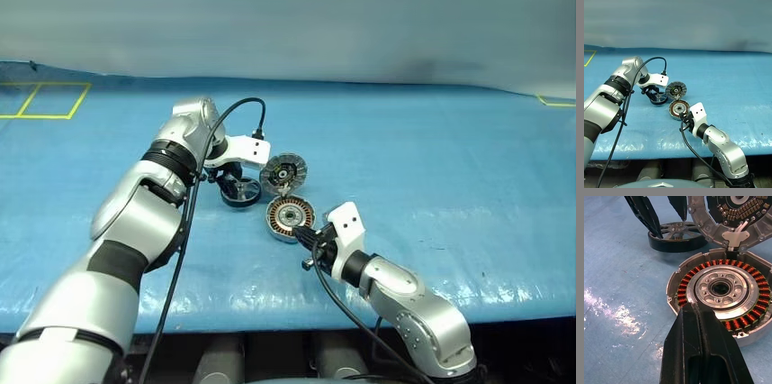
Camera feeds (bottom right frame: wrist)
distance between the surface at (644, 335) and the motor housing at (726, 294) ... 9.1 centimeters.
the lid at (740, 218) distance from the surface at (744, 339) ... 10.7 centimeters.
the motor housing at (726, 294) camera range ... 13.4 centimeters.
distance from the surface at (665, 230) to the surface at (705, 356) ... 19.4 centimeters.
